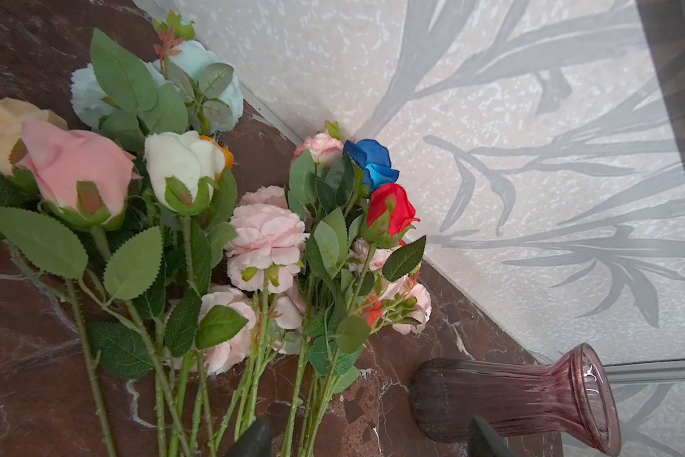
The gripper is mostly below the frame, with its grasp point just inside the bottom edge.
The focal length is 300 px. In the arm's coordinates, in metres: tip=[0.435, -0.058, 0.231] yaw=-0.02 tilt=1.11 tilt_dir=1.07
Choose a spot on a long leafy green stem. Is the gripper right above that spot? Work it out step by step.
Long leafy green stem: pixel (70, 285)
Spot straight below the gripper: (179, 428)
Offset right in the picture ≈ -0.093 m
Offset up in the picture ≈ 0.085 m
Picture right, in the arm's axes = (cos(yaw), sin(yaw)) = (cos(-0.02), sin(-0.02)) = (1.000, -0.020)
Picture up, in the arm's axes = (-sin(yaw), cos(yaw)) = (0.020, 1.000)
Move = offset right * picture right + offset up * picture up = -0.093 * (1.000, -0.020) + 0.085 * (0.020, 1.000) = (-0.091, 0.087) m
New position = tip + move = (0.435, -0.058) + (-0.091, 0.087) = (0.344, 0.029) m
Distance to move = sqrt((-0.091)^2 + 0.087^2) = 0.126 m
Lined up (within 0.02 m)? 0.126 >= 0.02, so no
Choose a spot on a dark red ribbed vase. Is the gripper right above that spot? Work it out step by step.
Dark red ribbed vase: pixel (528, 398)
Spot straight below the gripper: (179, 428)
Offset right in the picture ≈ 0.286 m
Offset up in the picture ≈ 0.023 m
Picture right, in the arm's axes = (cos(yaw), sin(yaw)) = (cos(-0.02), sin(-0.02)) = (1.000, -0.020)
Picture up, in the arm's axes = (-sin(yaw), cos(yaw)) = (0.020, 1.000)
Move = offset right * picture right + offset up * picture up = 0.286 * (1.000, -0.020) + 0.023 * (0.020, 1.000) = (0.286, 0.017) m
New position = tip + move = (0.435, -0.058) + (0.286, 0.017) = (0.721, -0.041) m
Distance to move = sqrt(0.286^2 + 0.017^2) = 0.287 m
Lined up (within 0.02 m)? 0.287 >= 0.02, so no
